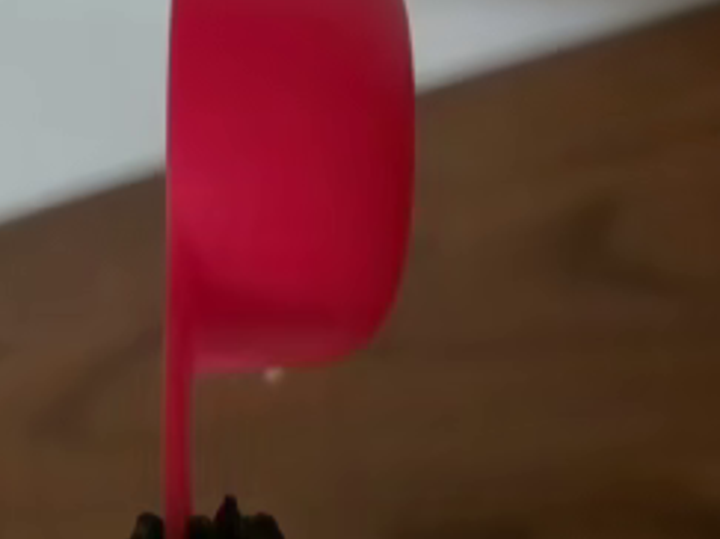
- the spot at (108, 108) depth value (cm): 37.4
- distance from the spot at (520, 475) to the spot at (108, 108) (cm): 20.7
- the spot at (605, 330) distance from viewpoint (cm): 36.1
